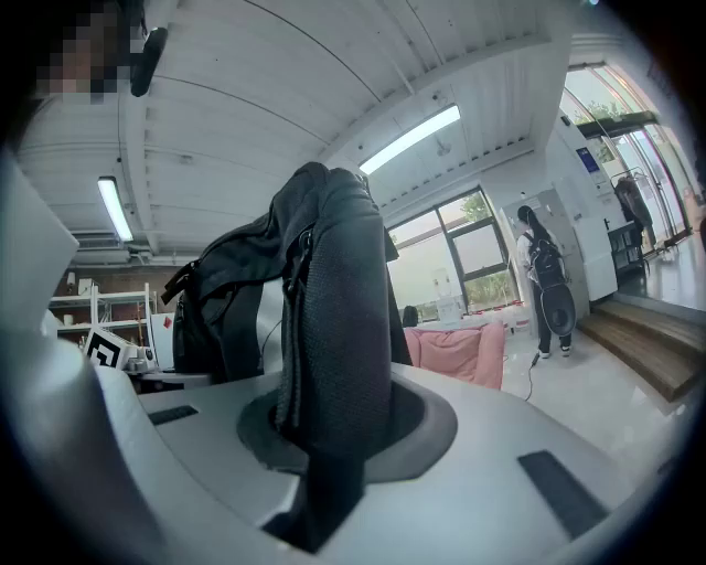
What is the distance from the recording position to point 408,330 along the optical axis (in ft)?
3.584

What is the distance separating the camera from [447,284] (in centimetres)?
249.8

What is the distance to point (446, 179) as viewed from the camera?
2.476 m

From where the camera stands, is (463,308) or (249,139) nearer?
(249,139)

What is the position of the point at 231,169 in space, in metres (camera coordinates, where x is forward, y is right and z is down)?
(1.470, -1.422, -1.290)

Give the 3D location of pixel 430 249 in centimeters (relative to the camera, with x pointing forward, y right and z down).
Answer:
(316.9, 158.3, -60.6)

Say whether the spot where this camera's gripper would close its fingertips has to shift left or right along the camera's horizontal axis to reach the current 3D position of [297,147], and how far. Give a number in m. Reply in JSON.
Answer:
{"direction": "left", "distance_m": 0.611}

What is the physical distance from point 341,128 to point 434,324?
3.289 metres

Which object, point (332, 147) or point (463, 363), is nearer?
point (463, 363)

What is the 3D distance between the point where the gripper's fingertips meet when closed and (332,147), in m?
2.128

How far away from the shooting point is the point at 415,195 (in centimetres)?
287.7

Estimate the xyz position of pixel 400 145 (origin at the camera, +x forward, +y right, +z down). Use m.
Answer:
(1.394, 0.493, -1.380)

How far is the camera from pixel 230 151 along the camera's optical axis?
1255 mm

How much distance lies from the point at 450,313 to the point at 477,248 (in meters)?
1.338

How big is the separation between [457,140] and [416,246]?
208.8 cm

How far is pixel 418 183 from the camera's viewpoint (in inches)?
106.02

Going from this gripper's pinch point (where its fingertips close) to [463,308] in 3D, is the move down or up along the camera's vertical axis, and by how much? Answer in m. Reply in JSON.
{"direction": "down", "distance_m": 0.479}

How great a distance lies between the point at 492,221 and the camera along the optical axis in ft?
7.795

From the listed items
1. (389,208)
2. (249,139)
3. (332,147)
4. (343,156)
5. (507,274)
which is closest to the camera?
(249,139)

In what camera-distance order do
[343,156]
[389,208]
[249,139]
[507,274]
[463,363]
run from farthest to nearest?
1. [389,208]
2. [507,274]
3. [343,156]
4. [249,139]
5. [463,363]

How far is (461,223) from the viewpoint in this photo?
2745 millimetres

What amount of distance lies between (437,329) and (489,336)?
94.35 inches

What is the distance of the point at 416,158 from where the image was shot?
6.750ft

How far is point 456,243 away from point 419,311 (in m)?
1.566

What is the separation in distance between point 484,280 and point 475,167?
6.572 feet

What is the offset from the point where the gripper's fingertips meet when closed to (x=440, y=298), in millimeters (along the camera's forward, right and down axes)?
(2444, 1458, 258)

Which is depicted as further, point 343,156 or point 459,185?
point 459,185
